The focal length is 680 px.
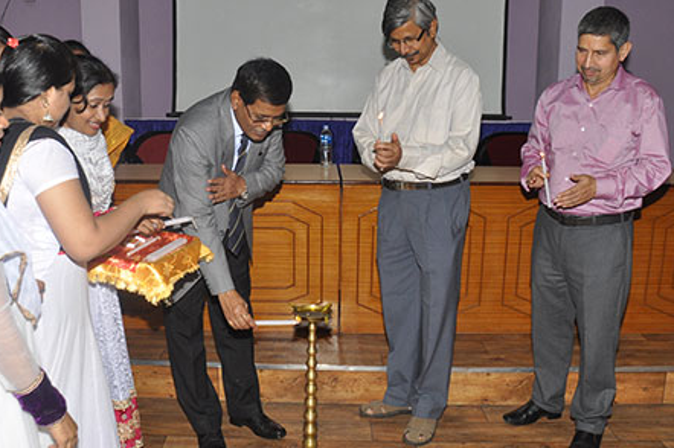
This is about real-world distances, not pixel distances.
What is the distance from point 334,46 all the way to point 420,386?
4729 millimetres

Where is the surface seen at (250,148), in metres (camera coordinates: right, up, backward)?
(-0.32, 0.28, -2.55)

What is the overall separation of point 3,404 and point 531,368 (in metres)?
2.52

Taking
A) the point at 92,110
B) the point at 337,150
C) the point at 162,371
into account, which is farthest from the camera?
the point at 337,150

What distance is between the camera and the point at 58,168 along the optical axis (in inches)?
60.8

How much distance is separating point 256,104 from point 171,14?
207 inches

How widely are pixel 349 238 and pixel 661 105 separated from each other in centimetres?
153

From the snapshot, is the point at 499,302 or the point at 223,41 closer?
the point at 499,302

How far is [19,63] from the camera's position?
159 cm

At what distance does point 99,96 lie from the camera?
2079 millimetres

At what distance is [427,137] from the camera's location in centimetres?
277

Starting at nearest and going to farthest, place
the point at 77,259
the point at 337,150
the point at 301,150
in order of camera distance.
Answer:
the point at 77,259, the point at 301,150, the point at 337,150

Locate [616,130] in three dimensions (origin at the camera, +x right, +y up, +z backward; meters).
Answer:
(1.06, 0.35, -2.67)

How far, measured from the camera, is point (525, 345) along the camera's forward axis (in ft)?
11.6

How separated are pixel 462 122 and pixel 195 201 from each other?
3.60 ft

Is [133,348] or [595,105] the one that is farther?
[133,348]

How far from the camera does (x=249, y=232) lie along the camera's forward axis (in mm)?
2721

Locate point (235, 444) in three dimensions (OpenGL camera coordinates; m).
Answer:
(-0.42, -0.92, -2.83)

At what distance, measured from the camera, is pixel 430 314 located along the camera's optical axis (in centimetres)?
282

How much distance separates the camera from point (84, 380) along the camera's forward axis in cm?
184

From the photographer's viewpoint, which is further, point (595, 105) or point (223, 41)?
point (223, 41)

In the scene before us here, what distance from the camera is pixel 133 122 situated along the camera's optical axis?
6751mm

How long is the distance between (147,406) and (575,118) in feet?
7.41
